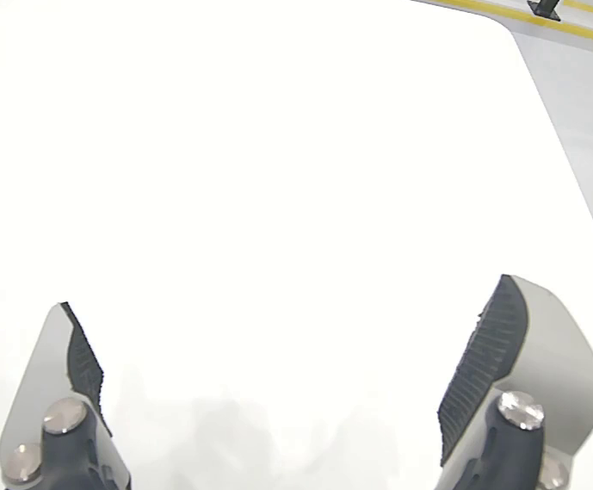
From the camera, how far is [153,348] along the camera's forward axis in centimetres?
19.9

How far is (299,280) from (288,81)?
19.0 cm

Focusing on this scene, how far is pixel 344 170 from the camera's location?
29.7 centimetres

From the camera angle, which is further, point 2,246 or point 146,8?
point 146,8

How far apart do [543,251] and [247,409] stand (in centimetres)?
22.4

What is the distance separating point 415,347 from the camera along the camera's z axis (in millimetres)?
221

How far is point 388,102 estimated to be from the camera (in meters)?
0.352

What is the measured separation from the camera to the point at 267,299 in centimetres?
22.5

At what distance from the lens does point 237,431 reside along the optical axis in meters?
0.182

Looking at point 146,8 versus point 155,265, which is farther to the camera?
point 146,8

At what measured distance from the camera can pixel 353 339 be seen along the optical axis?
0.716 feet

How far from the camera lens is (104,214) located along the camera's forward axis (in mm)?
243

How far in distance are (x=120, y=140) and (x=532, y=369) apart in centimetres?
27.5

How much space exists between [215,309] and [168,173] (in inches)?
4.09

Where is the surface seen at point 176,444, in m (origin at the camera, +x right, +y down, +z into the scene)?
(-0.052, 0.087, 0.174)

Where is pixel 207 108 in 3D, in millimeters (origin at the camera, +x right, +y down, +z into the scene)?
(-68, -100, 312)

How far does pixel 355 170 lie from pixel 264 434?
7.37 inches

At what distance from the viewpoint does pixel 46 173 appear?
0.253 metres

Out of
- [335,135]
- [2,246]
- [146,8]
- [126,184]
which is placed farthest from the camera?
[146,8]

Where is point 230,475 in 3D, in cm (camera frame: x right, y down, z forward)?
(-2.9, 9.8, 17.1)

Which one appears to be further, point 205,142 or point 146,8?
point 146,8

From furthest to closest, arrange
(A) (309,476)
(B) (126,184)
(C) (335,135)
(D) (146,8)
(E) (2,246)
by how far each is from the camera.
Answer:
(D) (146,8), (C) (335,135), (B) (126,184), (E) (2,246), (A) (309,476)

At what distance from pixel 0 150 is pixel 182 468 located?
0.225 m
